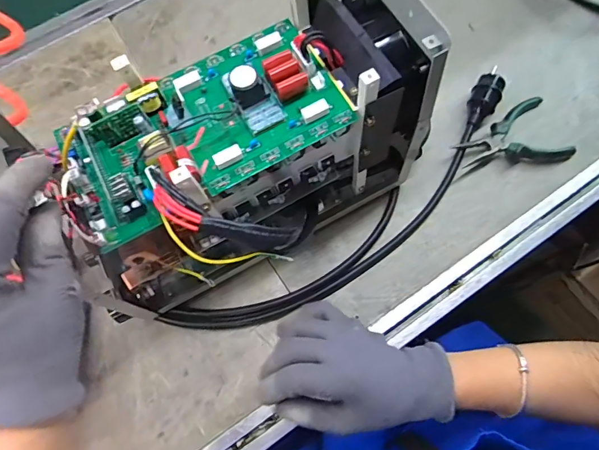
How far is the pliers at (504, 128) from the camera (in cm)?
54.0
